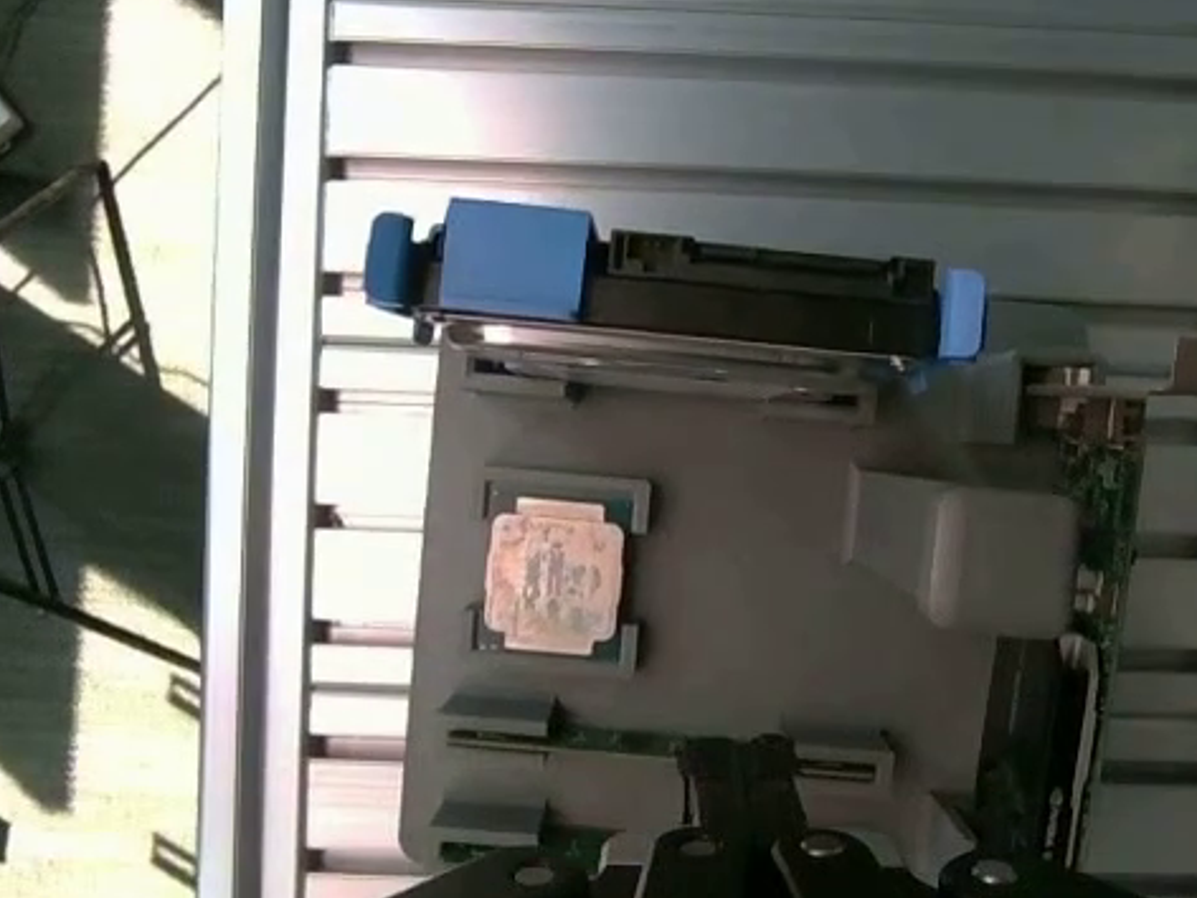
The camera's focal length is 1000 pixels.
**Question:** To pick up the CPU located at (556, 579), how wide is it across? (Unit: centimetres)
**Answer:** roughly 4.5 centimetres

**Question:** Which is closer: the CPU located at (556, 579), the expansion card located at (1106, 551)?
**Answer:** the expansion card

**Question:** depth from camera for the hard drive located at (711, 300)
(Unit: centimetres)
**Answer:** roughly 18.9 centimetres

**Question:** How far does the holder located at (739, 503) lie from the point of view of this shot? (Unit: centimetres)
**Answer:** roughly 33.6 centimetres

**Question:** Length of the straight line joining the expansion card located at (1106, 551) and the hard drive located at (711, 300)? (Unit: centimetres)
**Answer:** roughly 14.5 centimetres

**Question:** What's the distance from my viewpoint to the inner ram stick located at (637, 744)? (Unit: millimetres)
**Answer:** roughly 323 millimetres

